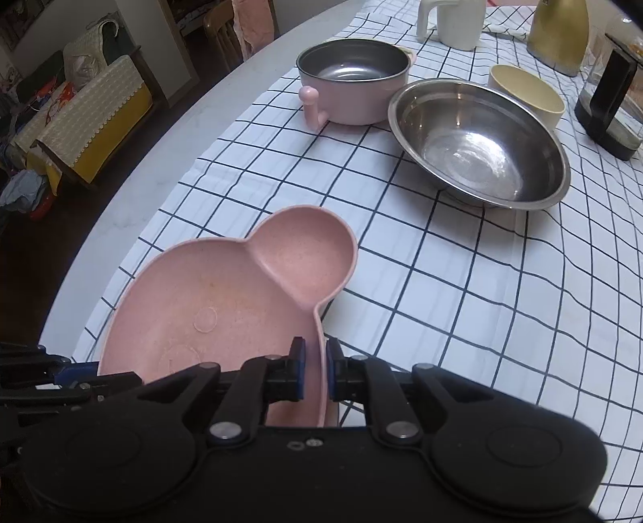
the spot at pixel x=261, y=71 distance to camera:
395 millimeters.
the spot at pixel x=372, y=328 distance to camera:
212 millimeters.
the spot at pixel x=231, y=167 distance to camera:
299 millimeters.
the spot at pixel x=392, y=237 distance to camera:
241 millimeters.
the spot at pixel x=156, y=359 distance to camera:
173 millimeters.
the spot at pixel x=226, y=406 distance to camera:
64 millimeters.
